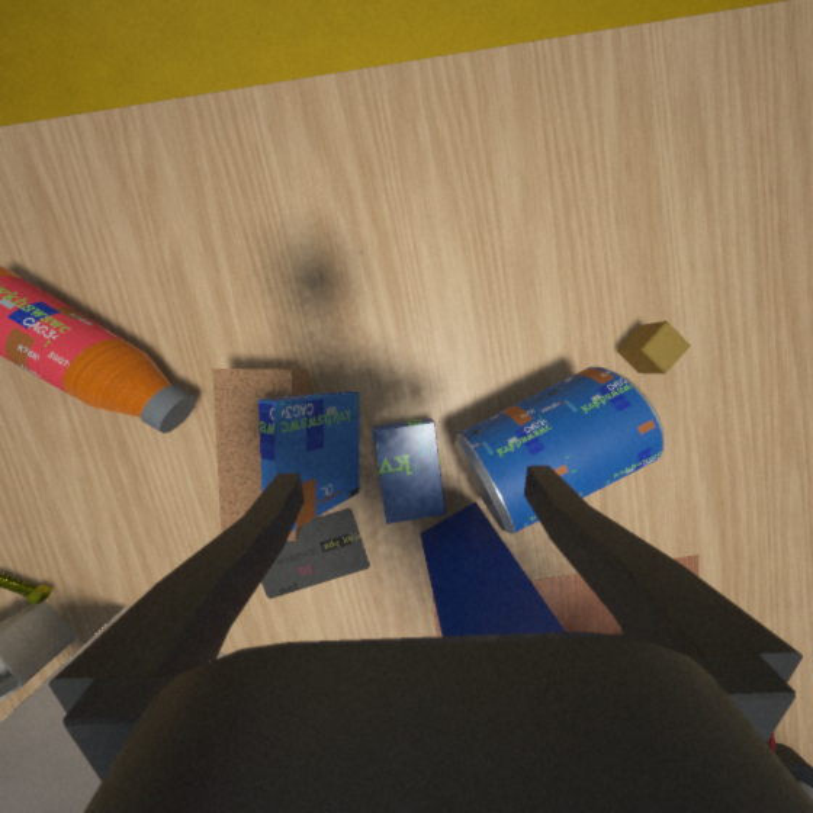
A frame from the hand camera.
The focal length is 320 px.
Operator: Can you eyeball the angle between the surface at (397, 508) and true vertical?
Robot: ~90 degrees.
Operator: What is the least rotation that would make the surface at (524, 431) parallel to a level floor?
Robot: ~50 degrees.
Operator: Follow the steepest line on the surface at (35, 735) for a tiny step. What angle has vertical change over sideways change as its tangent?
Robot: ~90 degrees.
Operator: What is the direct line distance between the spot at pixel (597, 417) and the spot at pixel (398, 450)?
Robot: ~128 millimeters.
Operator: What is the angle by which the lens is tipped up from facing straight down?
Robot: ~8 degrees.
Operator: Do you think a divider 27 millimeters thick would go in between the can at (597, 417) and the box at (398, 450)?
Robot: No.
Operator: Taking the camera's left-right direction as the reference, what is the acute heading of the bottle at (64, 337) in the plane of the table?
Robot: ~34 degrees.
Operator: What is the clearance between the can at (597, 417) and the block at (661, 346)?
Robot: ~38 millimeters.
